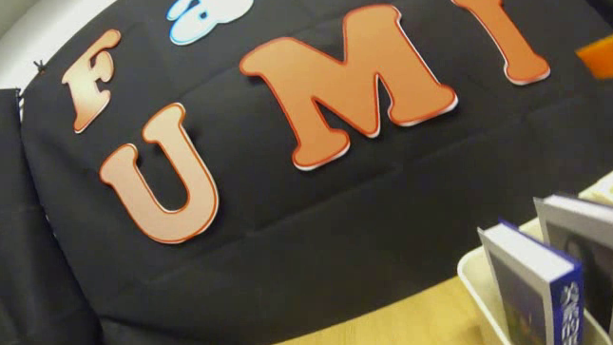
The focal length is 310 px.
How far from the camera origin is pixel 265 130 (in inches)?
25.52

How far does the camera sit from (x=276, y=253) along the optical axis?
67.6cm

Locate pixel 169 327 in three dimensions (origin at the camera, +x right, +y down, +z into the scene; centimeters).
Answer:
(-42.0, 50.9, 73.5)

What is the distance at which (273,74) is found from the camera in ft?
2.084

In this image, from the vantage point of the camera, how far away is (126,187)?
0.716 m

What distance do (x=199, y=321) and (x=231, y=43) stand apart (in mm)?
843

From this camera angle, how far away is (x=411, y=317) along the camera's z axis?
0.562 m

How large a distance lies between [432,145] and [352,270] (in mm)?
368

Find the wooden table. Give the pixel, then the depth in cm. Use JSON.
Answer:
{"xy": [356, 342], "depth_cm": 55.9}

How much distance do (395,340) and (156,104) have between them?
32.97 inches

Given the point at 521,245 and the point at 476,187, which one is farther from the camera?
the point at 476,187

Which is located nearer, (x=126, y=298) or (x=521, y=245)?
(x=521, y=245)

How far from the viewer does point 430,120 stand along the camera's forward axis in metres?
0.604

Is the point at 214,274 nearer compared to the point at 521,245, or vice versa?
the point at 521,245

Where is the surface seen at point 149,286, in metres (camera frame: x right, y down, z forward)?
(-0.456, 0.350, 0.732)

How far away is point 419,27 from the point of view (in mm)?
569

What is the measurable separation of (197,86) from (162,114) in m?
0.113

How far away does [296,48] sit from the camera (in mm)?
627
